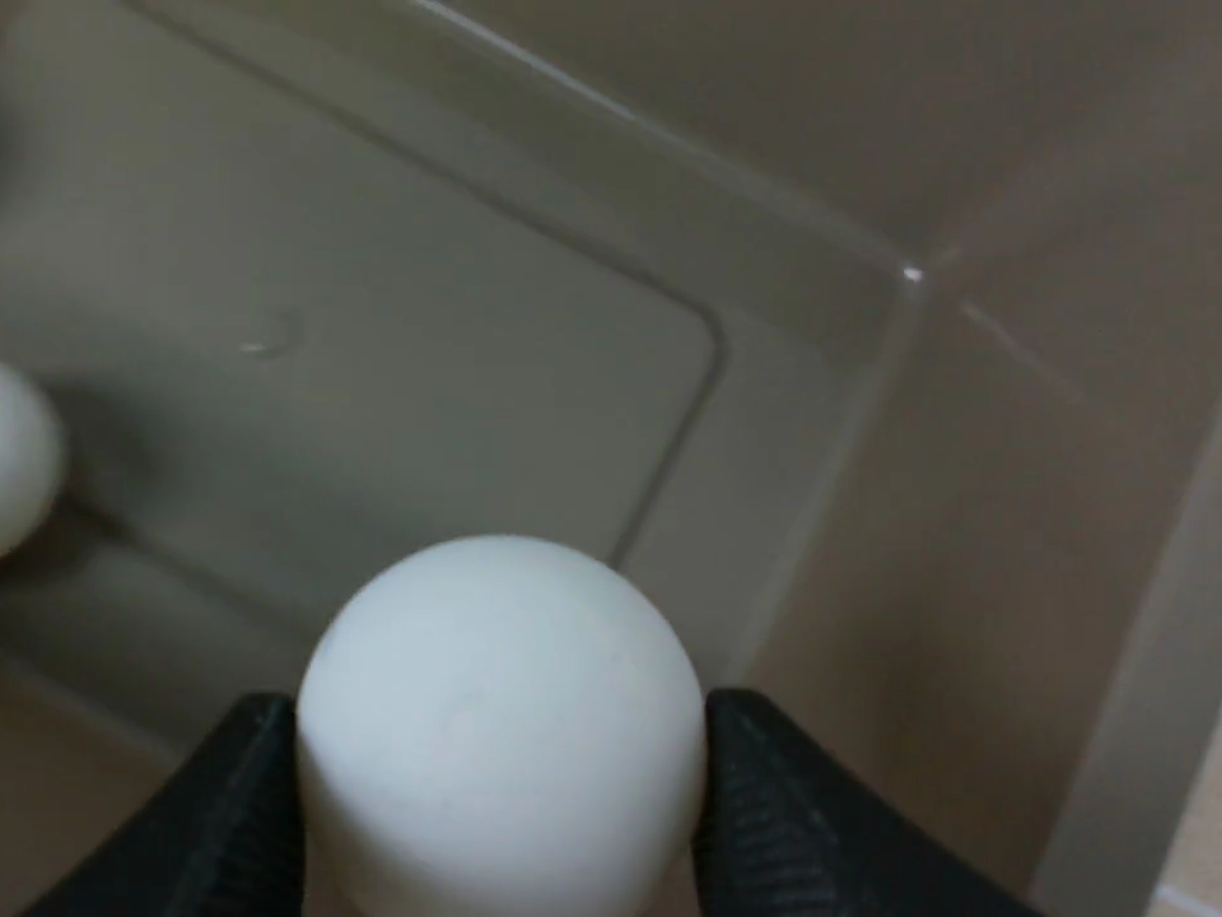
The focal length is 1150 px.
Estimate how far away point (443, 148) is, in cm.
25.2
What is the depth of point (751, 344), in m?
0.246
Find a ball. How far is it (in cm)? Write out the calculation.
Location: (503, 698)
Opposite edges: (299, 726), (703, 726)
Size in pixels = 703 - 299 = 404 px
True size ≈ 3.7 cm
Distance = focal length * true size / size in pixels = 1150 * 3.7 / 404 = 10.5 cm
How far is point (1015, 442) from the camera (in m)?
0.201
